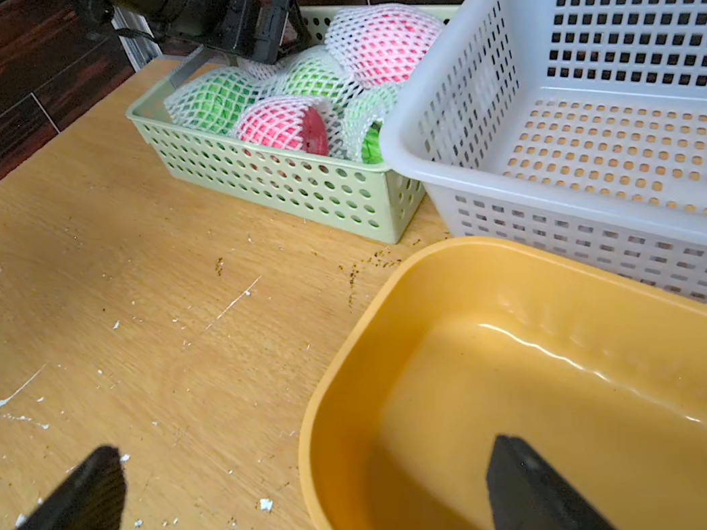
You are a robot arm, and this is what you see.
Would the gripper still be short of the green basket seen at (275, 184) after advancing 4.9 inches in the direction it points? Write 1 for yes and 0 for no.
1

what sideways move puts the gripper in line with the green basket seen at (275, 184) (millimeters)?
Left: 22 millimeters.

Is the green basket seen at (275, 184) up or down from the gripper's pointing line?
Down.

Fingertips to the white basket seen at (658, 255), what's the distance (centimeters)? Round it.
About 21 centimeters.

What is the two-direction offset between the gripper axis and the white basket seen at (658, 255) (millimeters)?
Right: 170 millimeters, down: 28 millimeters.

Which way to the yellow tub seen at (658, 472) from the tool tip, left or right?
Right.

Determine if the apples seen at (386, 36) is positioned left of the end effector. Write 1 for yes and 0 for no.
0

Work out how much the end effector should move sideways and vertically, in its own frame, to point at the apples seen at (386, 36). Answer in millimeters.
Right: 72 millimeters, up: 37 millimeters.

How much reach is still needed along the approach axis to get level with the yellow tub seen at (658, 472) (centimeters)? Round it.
About 8 centimeters.

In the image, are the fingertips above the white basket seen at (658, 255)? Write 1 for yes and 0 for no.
0.

